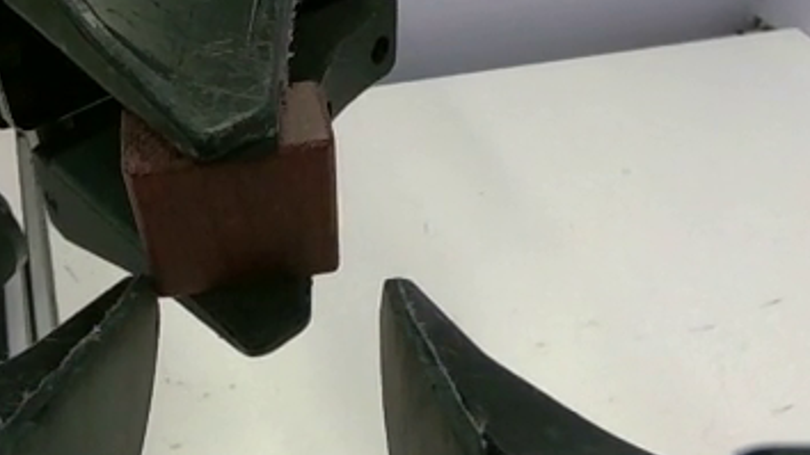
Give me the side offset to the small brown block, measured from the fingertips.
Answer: left 0.2 inches
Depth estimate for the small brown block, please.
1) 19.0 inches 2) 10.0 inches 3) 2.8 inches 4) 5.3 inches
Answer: 4
